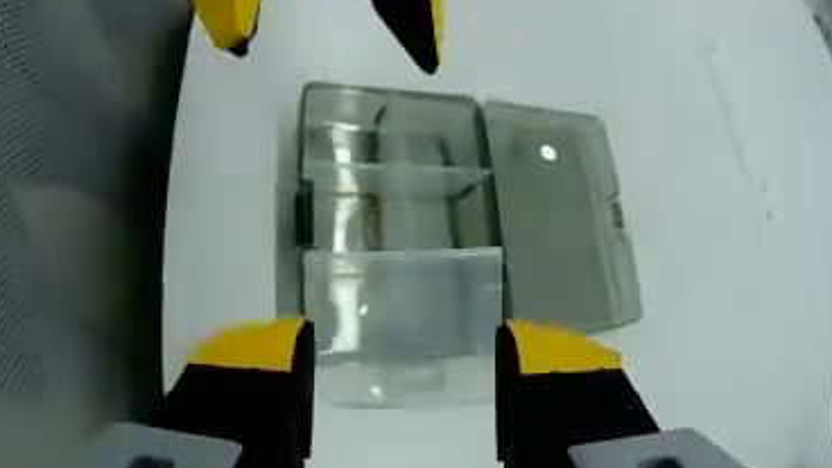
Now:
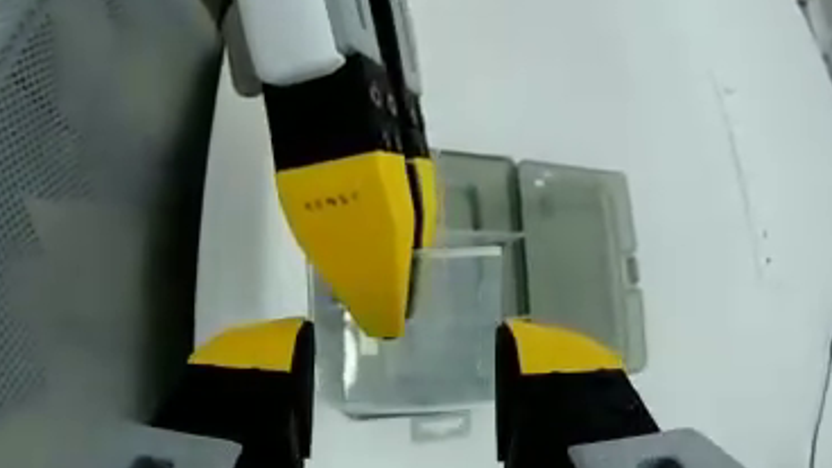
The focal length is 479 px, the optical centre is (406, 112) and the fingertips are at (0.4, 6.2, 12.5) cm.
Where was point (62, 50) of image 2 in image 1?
[35, 5]
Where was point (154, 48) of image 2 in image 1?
[123, 11]
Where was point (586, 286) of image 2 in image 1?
[566, 227]
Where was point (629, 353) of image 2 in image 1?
[622, 302]
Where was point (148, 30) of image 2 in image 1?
out of view
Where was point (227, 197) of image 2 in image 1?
[194, 167]
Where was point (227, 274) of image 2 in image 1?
[193, 247]
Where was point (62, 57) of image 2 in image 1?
[35, 11]
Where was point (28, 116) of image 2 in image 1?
[1, 67]
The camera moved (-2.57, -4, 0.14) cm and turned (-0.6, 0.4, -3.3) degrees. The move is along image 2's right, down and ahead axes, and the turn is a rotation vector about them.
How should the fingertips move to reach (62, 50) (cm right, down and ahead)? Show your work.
Match in image 1: (35, 5)
Lens distortion: too large to triangulate
Depth ≈ 18.7 cm
Right of the camera ≈ -16.7 cm
Down from the camera ≈ -3.0 cm
Offset = (right, down, depth) − fingertips = (-16.7, -3.0, 18.7) − (0.4, 6.2, 12.5) = (-17.1, -9.2, 6.2) cm
Between the fingers? no
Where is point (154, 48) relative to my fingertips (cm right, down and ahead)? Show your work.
Match in image 1: (123, 11)
Lens distortion: too large to triangulate
Depth ≈ 26.0 cm
Right of the camera ≈ -15.2 cm
Down from the camera ≈ -3.9 cm
Offset = (right, down, depth) − fingertips = (-15.2, -3.9, 26.0) − (0.4, 6.2, 12.5) = (-15.6, -10.1, 13.5) cm
Between the fingers? no
